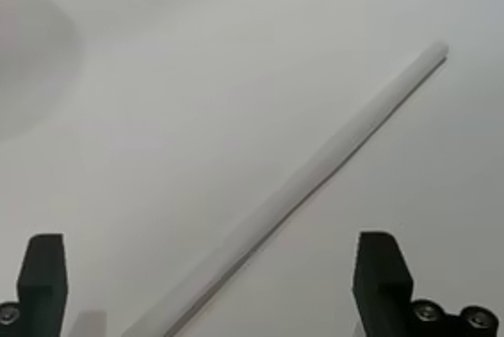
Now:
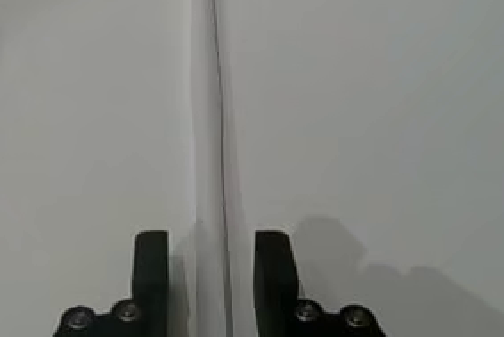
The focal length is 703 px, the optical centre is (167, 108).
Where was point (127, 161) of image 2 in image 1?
[180, 164]
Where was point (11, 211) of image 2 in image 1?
[83, 192]
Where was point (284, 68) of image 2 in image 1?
[317, 105]
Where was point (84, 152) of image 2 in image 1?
[146, 153]
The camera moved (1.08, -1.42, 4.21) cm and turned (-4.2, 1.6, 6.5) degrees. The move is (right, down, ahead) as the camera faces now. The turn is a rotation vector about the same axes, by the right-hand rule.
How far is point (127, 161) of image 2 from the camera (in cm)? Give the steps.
Same point in image 1: (180, 164)
Lens distortion: small
Without the rotation = (180, 164) rotated by (4.2, -1.6, -6.5) degrees = (164, 112)
Parallax in y = 112 - 161 = -49 px
Pixels from centre = 112 - 108 = 4 px
Depth = (focal length * move down - pixels from centre * move ahead) / parallax = (703 * (-1.42) - 4 * 4.21) / (-49) = (-998.26 - 16.84) / (-49) = -1015.1 / (-49) = 20.7 cm
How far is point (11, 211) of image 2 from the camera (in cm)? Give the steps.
Same point in image 1: (83, 192)
Lens distortion: small
Without the rotation = (83, 192) rotated by (4.2, -1.6, -6.5) degrees = (71, 150)
Parallax in y = 150 - 211 = -61 px
Pixels from centre = 150 - 108 = 42 px
Depth = (focal length * move down - pixels from centre * move ahead) / parallax = (703 * (-1.42) - 42 * 4.21) / (-61) = (-998.26 - 176.82) / (-61) = -1175.08 / (-61) = 19.3 cm
